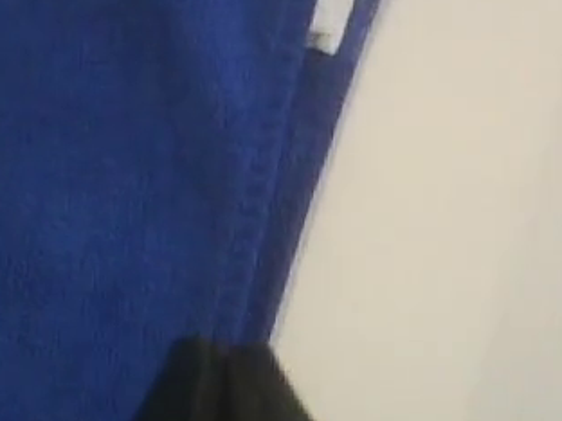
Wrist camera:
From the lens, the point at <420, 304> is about 19 centimetres away.
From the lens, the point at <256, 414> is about 10 centimetres away.
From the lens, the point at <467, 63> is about 19 centimetres away.
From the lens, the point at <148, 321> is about 19 centimetres away.
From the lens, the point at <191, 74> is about 19 centimetres away.
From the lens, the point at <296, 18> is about 19 centimetres away.
